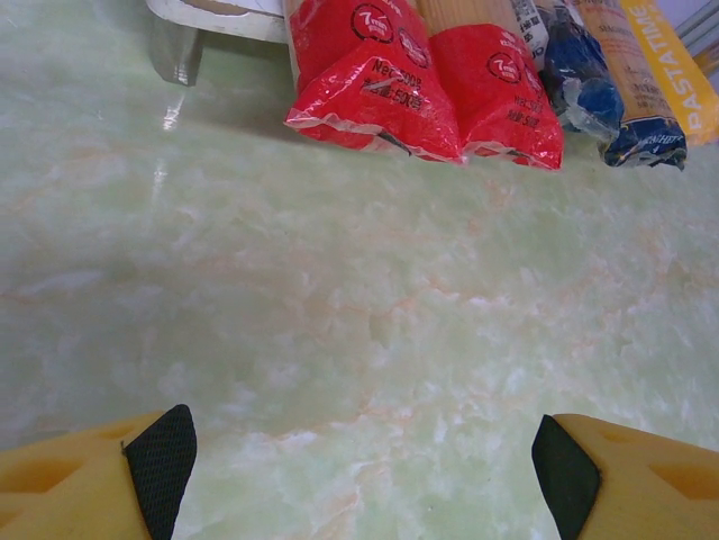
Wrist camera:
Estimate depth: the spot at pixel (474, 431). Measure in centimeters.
25.6 centimeters.
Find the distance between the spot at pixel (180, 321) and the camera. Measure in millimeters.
203 millimeters.
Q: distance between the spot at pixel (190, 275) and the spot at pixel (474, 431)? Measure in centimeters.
18.0 centimeters.
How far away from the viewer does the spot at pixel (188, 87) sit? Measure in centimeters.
25.2 centimeters.
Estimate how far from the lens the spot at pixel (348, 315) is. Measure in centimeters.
24.6 centimeters.
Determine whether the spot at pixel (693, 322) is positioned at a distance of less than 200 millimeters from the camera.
No.
